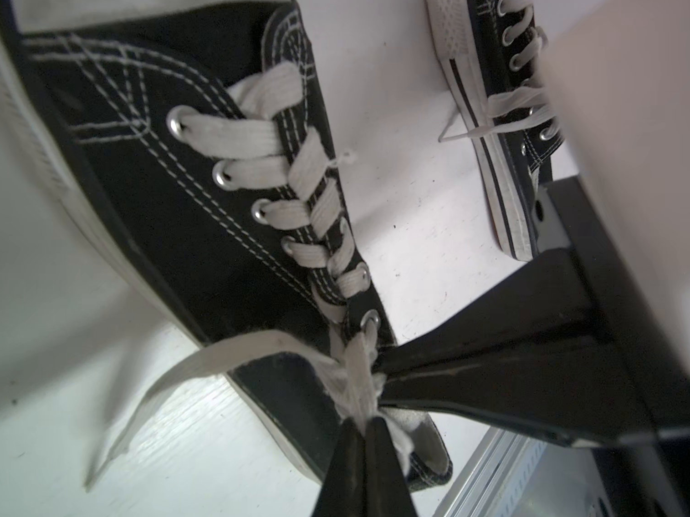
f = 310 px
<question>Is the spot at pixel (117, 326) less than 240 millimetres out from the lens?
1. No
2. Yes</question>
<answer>2. Yes</answer>
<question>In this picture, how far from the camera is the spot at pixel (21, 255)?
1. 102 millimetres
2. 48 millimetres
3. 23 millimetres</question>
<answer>1. 102 millimetres</answer>
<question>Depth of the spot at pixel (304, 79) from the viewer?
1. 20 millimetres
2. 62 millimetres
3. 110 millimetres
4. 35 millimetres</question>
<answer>3. 110 millimetres</answer>
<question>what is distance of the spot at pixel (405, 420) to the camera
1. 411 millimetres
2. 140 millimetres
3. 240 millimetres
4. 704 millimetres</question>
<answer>2. 140 millimetres</answer>
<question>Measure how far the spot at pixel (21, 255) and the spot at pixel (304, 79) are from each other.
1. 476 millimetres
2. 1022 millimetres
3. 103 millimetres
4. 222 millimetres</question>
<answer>3. 103 millimetres</answer>
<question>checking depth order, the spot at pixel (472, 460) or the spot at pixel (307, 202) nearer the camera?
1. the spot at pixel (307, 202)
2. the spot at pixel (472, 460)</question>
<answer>1. the spot at pixel (307, 202)</answer>
